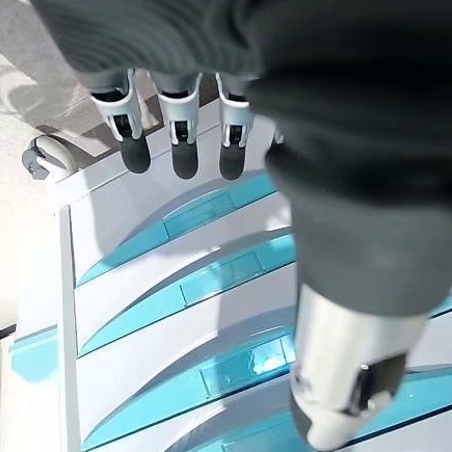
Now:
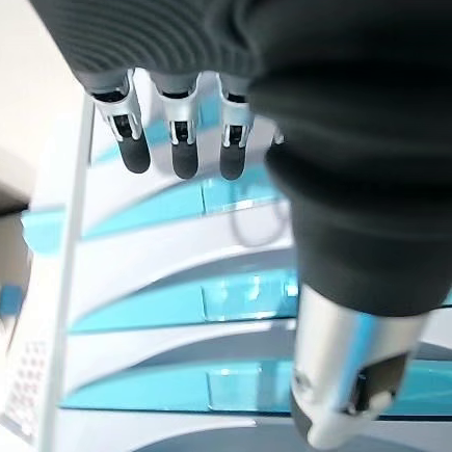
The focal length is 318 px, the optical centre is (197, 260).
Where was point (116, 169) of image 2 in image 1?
[111, 300]
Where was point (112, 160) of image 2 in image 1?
[105, 292]
